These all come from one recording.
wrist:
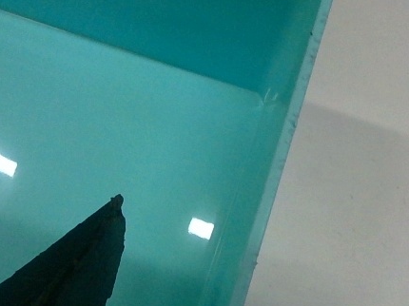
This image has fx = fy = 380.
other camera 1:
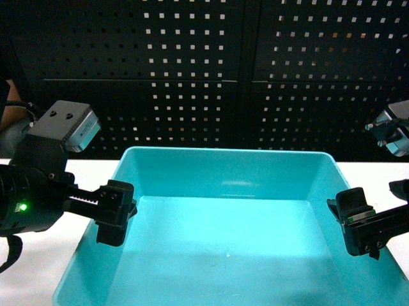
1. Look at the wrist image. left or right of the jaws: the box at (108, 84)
Left
